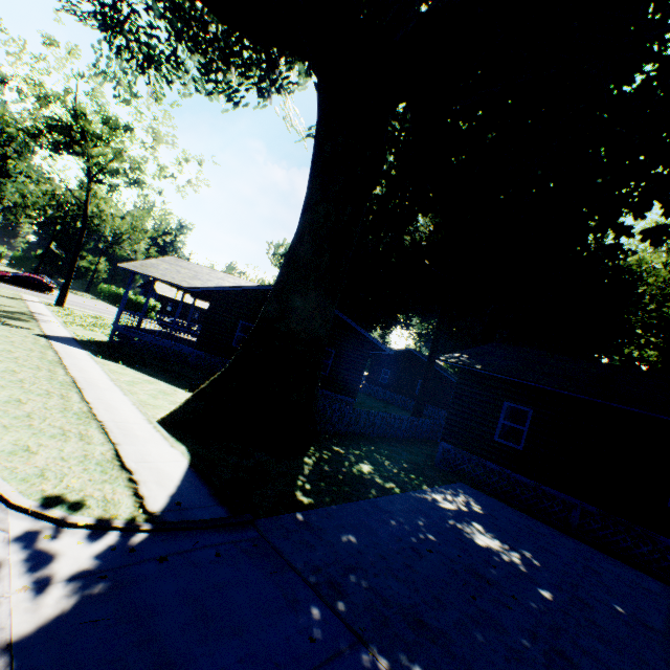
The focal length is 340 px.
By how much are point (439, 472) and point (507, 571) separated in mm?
6624

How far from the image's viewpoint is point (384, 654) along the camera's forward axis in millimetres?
4004

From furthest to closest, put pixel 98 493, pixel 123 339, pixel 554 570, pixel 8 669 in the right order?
pixel 123 339, pixel 554 570, pixel 98 493, pixel 8 669

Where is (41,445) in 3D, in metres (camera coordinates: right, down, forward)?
(-5.28, 1.99, 6.03)

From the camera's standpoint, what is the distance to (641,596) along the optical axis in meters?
7.91

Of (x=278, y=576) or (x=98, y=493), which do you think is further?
(x=98, y=493)

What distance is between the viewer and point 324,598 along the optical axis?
4.59 metres

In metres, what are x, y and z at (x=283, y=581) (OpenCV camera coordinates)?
(-0.72, 3.44, 4.67)

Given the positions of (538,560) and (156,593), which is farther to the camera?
(538,560)

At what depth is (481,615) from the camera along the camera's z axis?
210 inches

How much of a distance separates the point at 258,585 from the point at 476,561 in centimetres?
502

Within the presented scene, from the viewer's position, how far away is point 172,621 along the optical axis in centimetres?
351

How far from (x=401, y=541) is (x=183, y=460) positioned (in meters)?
4.90

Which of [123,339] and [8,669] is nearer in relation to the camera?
[8,669]

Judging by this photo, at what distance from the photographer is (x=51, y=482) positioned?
16.7ft

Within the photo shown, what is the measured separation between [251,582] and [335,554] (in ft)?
5.82

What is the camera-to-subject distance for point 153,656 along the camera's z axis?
3109 mm

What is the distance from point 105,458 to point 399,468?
9410 millimetres

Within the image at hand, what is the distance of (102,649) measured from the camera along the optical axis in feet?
10.0

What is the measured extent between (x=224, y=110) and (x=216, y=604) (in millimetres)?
23975

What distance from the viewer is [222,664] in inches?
127

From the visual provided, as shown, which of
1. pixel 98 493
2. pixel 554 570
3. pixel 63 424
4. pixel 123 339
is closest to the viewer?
pixel 98 493

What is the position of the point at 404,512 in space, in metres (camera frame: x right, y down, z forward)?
(1.76, 4.47, 8.45)
